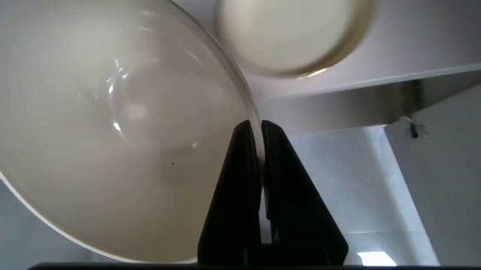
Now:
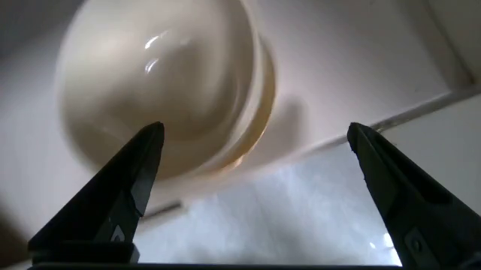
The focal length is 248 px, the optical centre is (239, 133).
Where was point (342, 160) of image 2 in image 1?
[358, 146]
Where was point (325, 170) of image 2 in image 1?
[339, 152]
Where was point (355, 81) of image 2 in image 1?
[429, 34]
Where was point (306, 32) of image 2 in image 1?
out of view
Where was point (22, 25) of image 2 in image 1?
out of view
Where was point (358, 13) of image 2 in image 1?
out of view
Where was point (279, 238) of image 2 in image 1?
hidden
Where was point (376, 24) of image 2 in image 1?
out of view
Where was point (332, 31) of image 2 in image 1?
out of view
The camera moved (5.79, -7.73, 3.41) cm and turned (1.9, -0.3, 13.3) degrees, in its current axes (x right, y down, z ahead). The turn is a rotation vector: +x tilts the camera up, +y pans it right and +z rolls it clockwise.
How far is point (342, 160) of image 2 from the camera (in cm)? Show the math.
In image 1: (358, 146)
Lens distortion: small
With the camera's turn undone = (358, 146) rotated by (-1.9, 0.3, -13.3) degrees = (360, 126)
Disparity in y = 126 − 160 = -34 px
Pixels from centre = 126 − 133 = -7 px
Depth = (focal length × move down − pixels from centre × move ahead) / disparity = (248 × (-7.73) − (-7) × 3.41) / (-34) = (-1917.04 − (-23.87)) / (-34) = -1893.17 / (-34) = 55.7 cm
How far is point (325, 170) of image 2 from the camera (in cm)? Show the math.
In image 1: (339, 152)
Lens distortion: small
With the camera's turn undone = (339, 152) rotated by (-1.9, 0.3, -13.3) degrees = (343, 136)
Disparity in y = 136 − 170 = -34 px
Pixels from centre = 136 − 133 = 3 px
Depth = (focal length × move down − pixels from centre × move ahead) / disparity = (248 × (-7.73) − 3 × 3.41) / (-34) = (-1917.04 − 10.23) / (-34) = -1927.27 / (-34) = 56.7 cm
